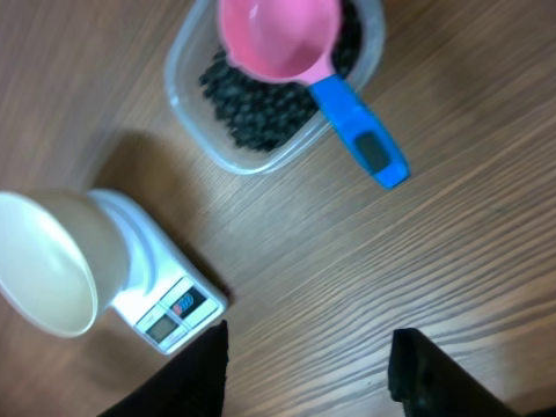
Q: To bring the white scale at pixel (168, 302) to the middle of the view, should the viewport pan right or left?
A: Left.
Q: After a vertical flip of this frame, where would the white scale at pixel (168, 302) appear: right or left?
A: Left.
